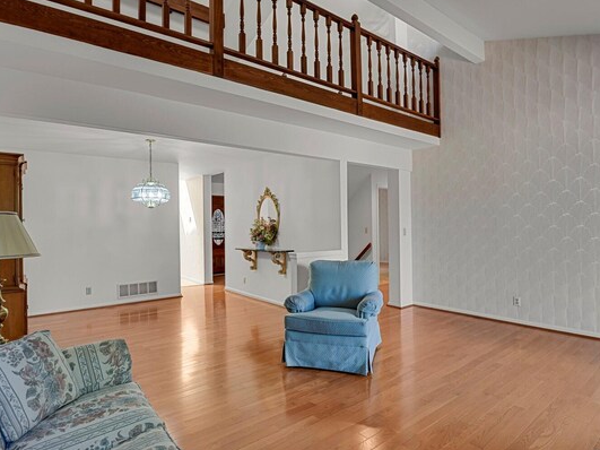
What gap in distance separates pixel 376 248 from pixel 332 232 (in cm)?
390

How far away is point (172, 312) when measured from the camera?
6041mm

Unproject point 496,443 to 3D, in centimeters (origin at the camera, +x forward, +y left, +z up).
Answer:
(237, -116, -129)

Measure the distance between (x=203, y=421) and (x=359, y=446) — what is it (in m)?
1.05

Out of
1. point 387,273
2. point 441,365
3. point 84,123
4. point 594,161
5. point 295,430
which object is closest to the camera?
point 295,430

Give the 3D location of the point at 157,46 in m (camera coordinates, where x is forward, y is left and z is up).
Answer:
(2.84, 1.00, 1.25)

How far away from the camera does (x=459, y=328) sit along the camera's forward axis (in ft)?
16.1

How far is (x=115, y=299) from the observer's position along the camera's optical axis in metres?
6.66

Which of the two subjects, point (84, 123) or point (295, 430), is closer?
point (295, 430)

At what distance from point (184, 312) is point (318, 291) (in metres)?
2.76

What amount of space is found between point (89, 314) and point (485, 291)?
221 inches

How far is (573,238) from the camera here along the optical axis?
455cm

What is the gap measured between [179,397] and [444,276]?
13.5ft

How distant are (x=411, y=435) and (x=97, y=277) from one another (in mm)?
5635

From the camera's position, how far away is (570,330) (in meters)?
4.62

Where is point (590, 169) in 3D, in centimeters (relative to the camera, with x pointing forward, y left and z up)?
(440, -319, 61)

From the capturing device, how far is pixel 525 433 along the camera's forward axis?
8.14 feet

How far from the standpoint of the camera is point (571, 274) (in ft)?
15.1

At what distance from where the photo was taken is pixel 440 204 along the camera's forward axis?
5846 mm

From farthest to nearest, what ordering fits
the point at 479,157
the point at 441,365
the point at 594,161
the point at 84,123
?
the point at 479,157 → the point at 594,161 → the point at 441,365 → the point at 84,123

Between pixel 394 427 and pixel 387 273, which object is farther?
pixel 387 273

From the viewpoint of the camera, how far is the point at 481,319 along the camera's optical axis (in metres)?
5.34
